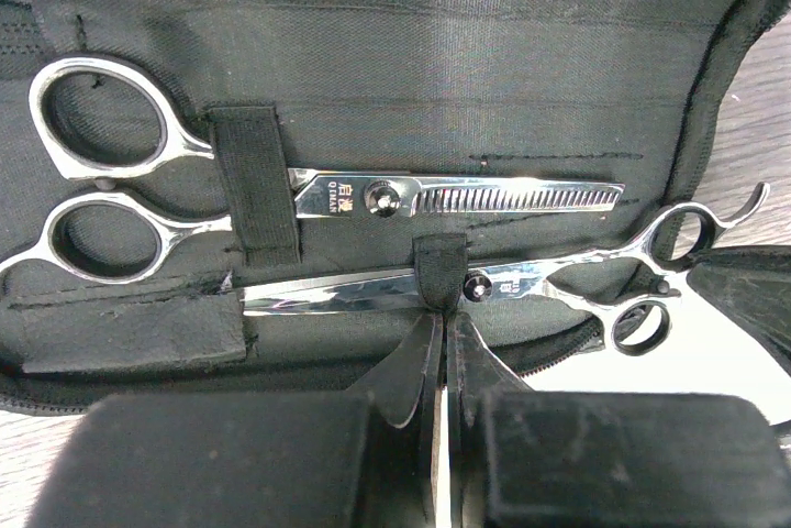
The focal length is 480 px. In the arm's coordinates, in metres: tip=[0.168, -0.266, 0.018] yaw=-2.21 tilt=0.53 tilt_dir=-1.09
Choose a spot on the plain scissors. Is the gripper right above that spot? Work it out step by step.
Plain scissors: at (374, 290)
Going straight down, the gripper lands at: (440, 323)
Error right in the image: about -0.020 m
Error up in the image: about 0.015 m
Image right, in the arm's axes = (cos(yaw), sin(yaw)) = (cos(-2.21), sin(-2.21)) = (-0.597, -0.803)
Image up, in the arm's axes = (-sin(yaw), cos(yaw)) = (0.803, -0.597)
Move = error right * image right + error up * image up = -0.020 * (-0.597, -0.803) + 0.015 * (0.803, -0.597) = (0.024, 0.007) m
New position = tip + move = (0.168, -0.266) + (0.024, 0.007) = (0.192, -0.259) m
Length of the move = sqrt(0.024^2 + 0.007^2) = 0.025 m
Lined up (within 0.02 m)? 0.025 >= 0.02, so no
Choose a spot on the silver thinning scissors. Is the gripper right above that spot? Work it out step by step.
Silver thinning scissors: at (335, 193)
Going straight down, the gripper lands at: (440, 323)
Error right in the image: about -0.028 m
Error up in the image: about 0.045 m
Image right, in the arm's axes = (cos(yaw), sin(yaw)) = (cos(-2.21), sin(-2.21)) = (-0.597, -0.803)
Image up, in the arm's axes = (-sin(yaw), cos(yaw)) = (0.803, -0.597)
Move = error right * image right + error up * image up = -0.028 * (-0.597, -0.803) + 0.045 * (0.803, -0.597) = (0.053, -0.004) m
New position = tip + move = (0.168, -0.266) + (0.053, -0.004) = (0.221, -0.270) m
Length of the move = sqrt(0.053^2 + (-0.004)^2) = 0.053 m
Lined up (within 0.02 m)? 0.053 >= 0.02, so no
